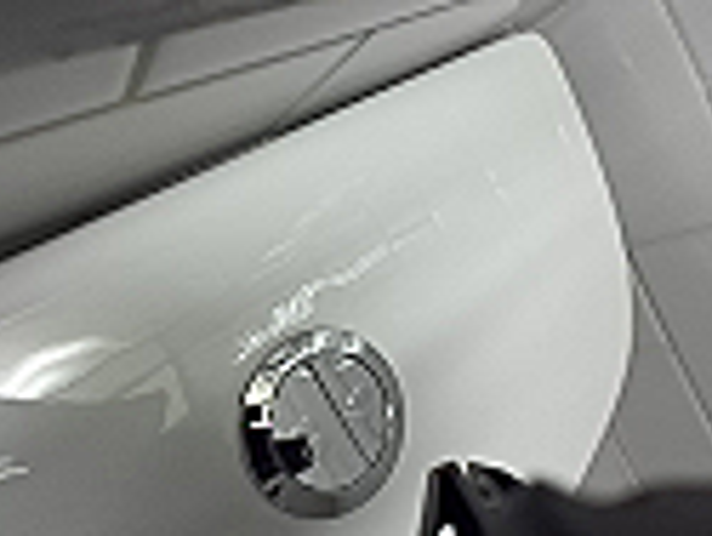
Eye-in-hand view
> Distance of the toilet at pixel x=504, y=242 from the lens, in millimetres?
Around 230 millimetres.
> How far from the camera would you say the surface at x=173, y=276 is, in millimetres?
Around 165 millimetres.
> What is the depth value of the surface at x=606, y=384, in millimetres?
Around 249 millimetres.
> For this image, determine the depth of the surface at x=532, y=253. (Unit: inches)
Around 9 inches.
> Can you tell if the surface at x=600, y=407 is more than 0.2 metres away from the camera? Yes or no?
Yes.
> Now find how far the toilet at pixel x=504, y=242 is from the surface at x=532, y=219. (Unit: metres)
Around 0.02 metres.
